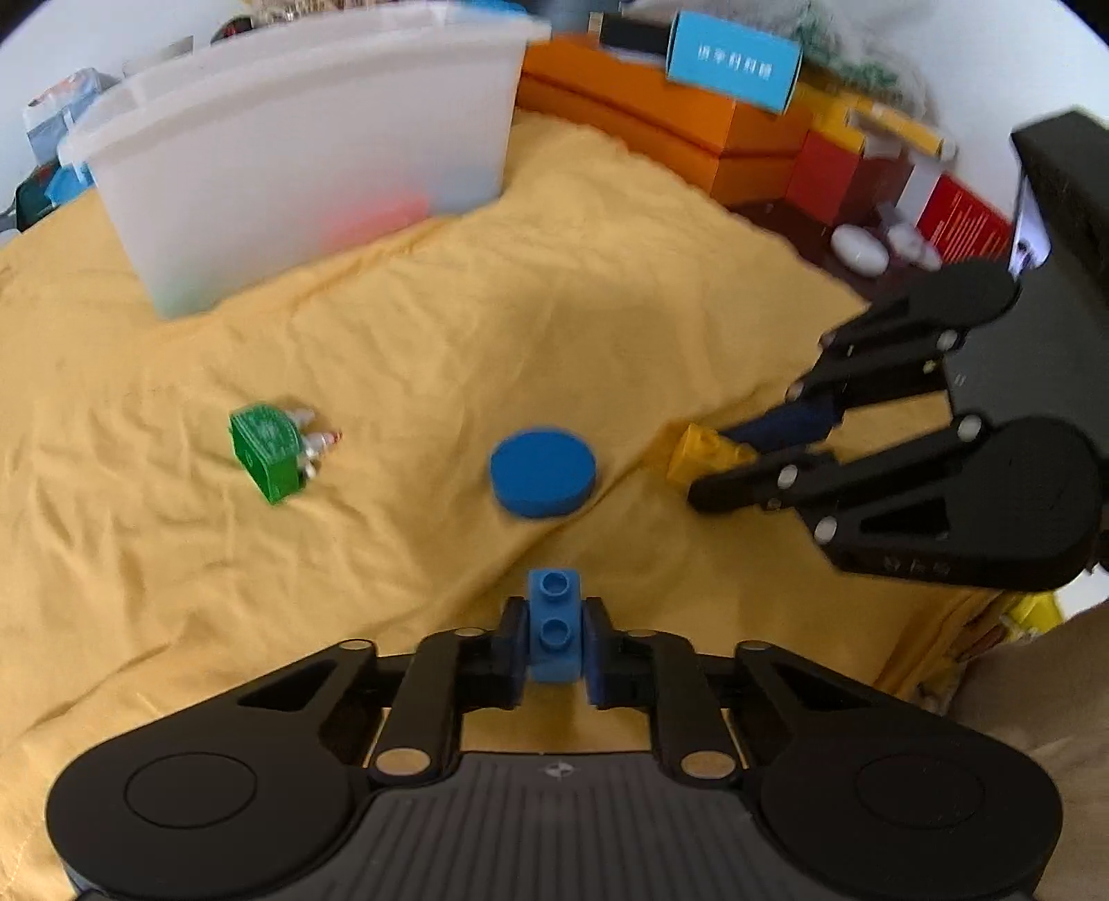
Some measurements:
Is a right pan the correct fix for the white translucent bin at (306, 153) being off-centre? -> No.
If the image is read out row by row starting from the top, is the blue two-stud brick at (553, 624) reached before the blue round disc? -> No.
